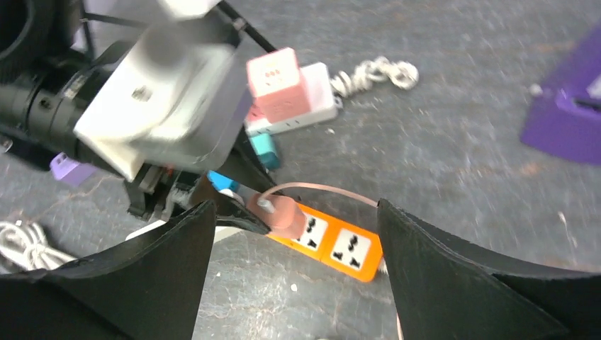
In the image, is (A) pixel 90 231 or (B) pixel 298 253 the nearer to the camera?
(B) pixel 298 253

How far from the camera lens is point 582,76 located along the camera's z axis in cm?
27.4

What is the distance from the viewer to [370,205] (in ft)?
1.188

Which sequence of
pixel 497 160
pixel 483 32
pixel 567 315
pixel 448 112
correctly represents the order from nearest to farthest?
pixel 567 315 → pixel 497 160 → pixel 448 112 → pixel 483 32

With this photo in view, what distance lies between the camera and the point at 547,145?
32.4cm

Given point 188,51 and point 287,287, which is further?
point 287,287

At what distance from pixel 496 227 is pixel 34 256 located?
0.593 meters

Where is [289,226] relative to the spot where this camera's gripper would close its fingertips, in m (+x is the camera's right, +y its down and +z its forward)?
(-0.007, 0.028, 0.100)

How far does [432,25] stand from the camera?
43.7cm

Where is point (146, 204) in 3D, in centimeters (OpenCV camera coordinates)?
(-9.2, 2.0, 18.4)

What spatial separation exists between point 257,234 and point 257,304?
0.081 meters

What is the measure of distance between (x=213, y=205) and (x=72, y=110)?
9.0 cm

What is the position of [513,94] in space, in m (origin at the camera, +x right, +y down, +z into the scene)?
(0.260, -0.093, 0.368)

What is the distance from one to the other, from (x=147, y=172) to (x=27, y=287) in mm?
109

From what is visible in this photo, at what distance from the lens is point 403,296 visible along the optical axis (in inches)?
4.45

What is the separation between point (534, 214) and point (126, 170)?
37.0cm

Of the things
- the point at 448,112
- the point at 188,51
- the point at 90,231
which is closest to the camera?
the point at 188,51

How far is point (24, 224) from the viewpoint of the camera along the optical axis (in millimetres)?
463

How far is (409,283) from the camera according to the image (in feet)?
0.348

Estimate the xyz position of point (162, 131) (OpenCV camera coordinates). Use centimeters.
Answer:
(-4.4, -1.3, 9.9)

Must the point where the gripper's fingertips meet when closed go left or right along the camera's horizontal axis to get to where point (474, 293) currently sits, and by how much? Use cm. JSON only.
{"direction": "right", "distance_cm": 4.0}

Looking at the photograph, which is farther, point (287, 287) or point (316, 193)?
point (316, 193)

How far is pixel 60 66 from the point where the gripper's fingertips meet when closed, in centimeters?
14.2

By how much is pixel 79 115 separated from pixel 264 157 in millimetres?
249

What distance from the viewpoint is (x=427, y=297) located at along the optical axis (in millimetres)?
92

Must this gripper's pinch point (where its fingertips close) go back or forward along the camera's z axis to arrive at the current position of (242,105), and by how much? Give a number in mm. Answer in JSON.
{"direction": "back", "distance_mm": 30}

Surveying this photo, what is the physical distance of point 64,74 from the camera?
158mm
